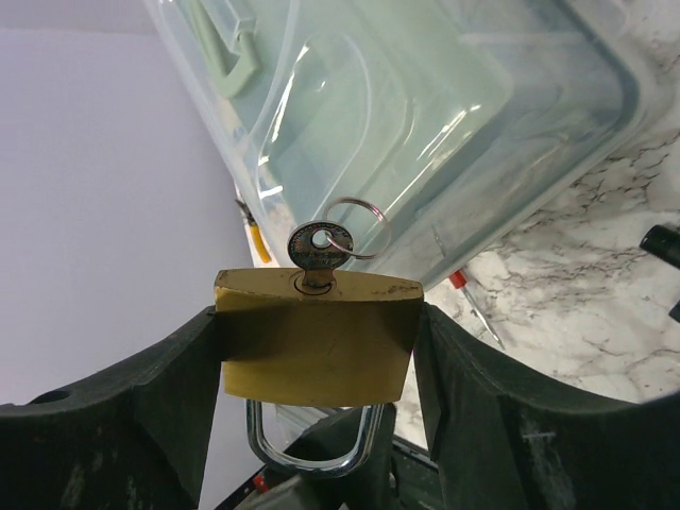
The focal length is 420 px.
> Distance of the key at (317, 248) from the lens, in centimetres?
13.2 cm
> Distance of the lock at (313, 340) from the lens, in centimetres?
13.4 cm
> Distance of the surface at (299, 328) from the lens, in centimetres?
13.2 cm
